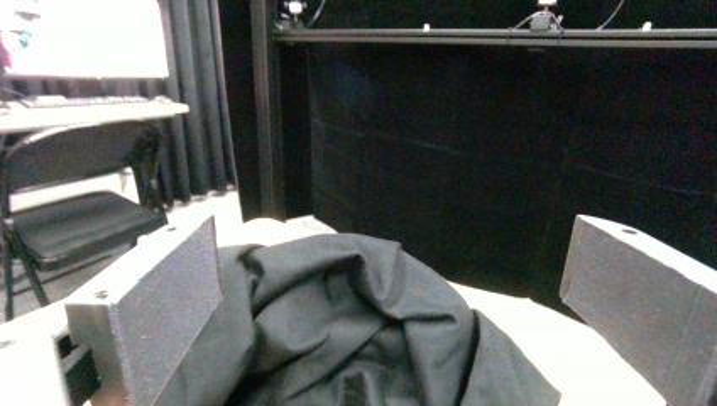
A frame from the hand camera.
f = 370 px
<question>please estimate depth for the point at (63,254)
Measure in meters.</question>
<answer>1.080 m</answer>
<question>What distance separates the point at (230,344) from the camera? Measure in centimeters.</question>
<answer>17.8 cm</answer>
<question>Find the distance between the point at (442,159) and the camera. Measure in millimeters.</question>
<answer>1280 mm</answer>
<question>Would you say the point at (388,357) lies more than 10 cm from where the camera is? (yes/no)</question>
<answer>yes</answer>
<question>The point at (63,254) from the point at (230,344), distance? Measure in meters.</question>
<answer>1.218 m</answer>
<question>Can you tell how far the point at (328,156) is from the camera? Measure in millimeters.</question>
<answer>1665 mm</answer>
